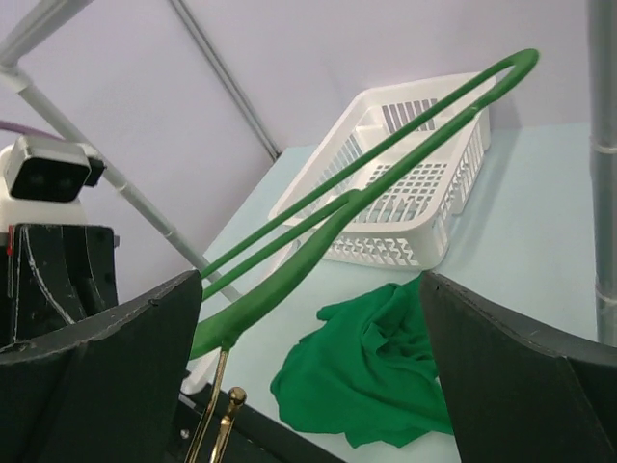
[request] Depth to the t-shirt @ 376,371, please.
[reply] 45.9cm.
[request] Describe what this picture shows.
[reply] A dark gripper is at a green clothes hanger with a gold-coloured hook, above a pale table with a crumpled green cloth and an empty white plastic basket, and part of another robot arm is visible at the left.
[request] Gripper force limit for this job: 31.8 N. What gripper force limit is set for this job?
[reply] The gripper force limit is 31.8 N.
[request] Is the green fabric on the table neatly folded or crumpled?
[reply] Crumpled
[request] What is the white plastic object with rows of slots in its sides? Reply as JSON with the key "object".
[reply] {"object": "basket"}
